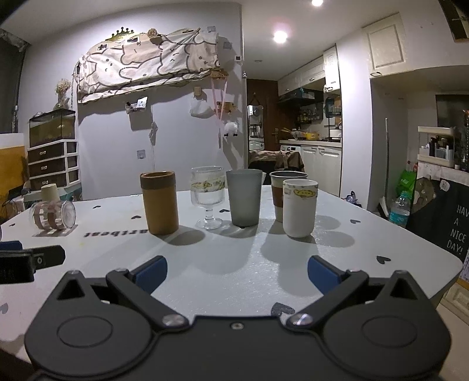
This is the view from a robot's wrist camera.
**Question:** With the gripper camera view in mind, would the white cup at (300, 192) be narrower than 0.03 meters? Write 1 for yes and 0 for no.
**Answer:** 0

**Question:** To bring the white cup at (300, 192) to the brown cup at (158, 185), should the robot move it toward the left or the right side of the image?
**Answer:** Left.

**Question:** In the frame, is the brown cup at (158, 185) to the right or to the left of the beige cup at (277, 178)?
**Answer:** Left.

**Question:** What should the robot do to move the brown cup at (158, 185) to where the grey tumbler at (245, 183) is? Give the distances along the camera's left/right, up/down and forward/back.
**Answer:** Right by 0.162 meters; up by 0.006 meters; forward by 0.035 meters.

